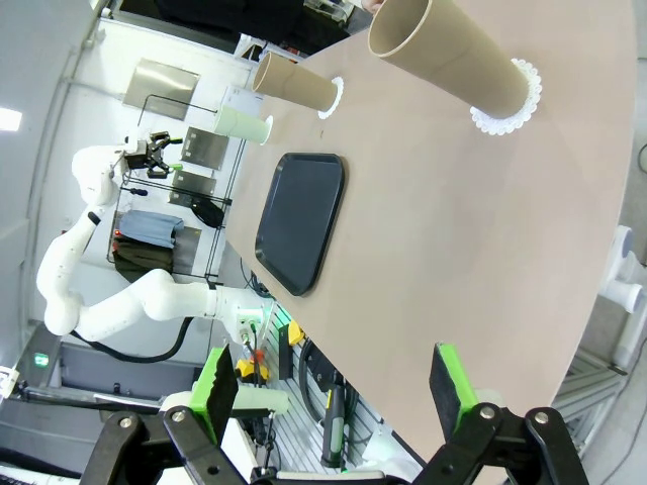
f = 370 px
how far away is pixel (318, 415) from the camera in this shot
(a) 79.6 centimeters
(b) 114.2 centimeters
(a) 79.6 centimeters
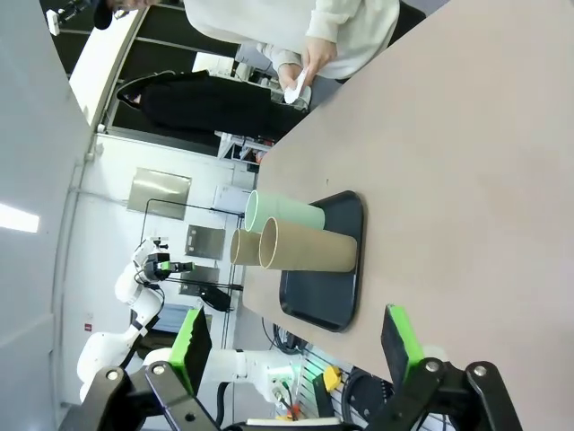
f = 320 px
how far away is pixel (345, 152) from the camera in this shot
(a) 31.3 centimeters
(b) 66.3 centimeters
(b) 66.3 centimeters
